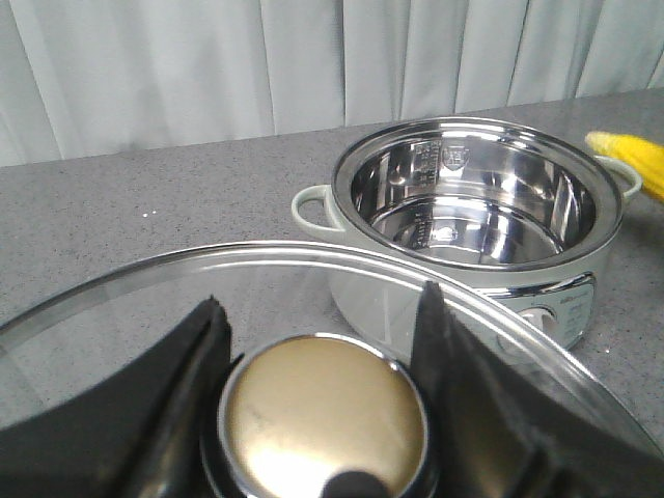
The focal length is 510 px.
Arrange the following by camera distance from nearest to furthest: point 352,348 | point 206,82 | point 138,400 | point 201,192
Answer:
point 138,400, point 352,348, point 201,192, point 206,82

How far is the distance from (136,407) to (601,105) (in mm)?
941

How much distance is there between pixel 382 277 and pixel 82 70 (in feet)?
2.076

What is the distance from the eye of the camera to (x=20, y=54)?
656mm

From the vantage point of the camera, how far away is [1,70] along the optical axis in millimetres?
663

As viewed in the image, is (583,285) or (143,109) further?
(143,109)

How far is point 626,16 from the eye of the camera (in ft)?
2.660

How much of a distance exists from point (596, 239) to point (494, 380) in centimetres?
32.1

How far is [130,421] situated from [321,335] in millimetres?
45

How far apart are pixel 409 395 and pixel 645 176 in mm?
449

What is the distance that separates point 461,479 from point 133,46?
724 mm

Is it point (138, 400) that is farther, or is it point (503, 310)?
point (503, 310)

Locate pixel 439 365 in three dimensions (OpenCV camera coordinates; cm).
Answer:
(2.2, 2.8, 10.3)

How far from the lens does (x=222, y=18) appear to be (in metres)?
0.687

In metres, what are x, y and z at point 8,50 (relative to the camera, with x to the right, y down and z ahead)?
(-0.411, -0.223, 0.650)

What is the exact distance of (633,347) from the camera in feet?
1.477

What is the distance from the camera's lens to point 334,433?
9.0 cm

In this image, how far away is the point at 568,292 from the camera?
35.6cm

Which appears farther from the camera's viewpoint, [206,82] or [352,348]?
[206,82]

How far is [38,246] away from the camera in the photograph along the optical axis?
59.6 cm

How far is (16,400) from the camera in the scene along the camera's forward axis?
18.5 cm

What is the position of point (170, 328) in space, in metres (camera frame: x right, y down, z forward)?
(-0.112, 0.071, 0.354)

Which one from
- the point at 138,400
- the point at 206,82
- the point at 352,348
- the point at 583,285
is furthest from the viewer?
the point at 206,82
